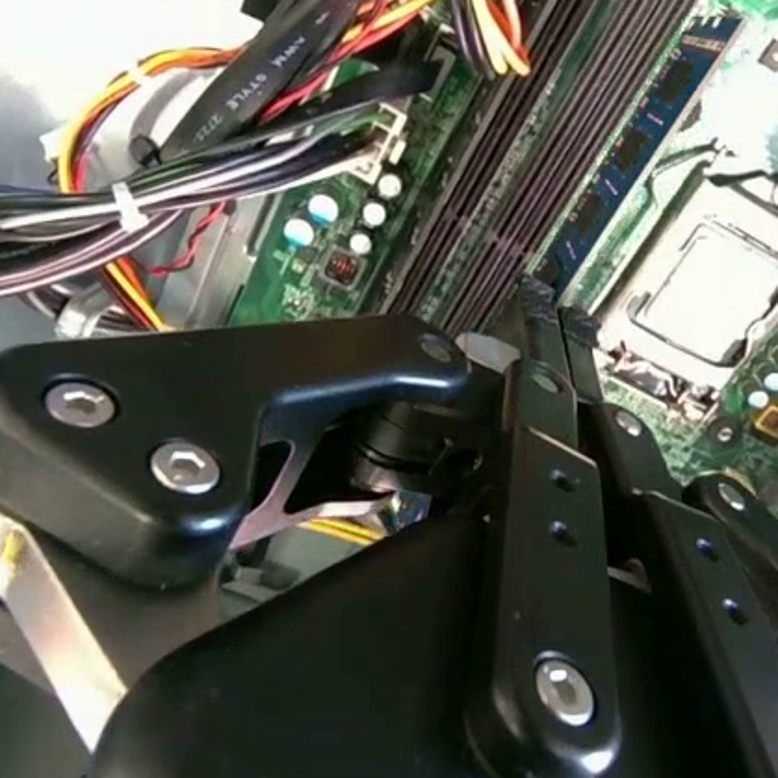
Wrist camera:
Left or right: which direction should I push the processor socket to close its gap with the photo's centre line? left
Which image direction, right or left, takes a centred tool away from the processor socket? left
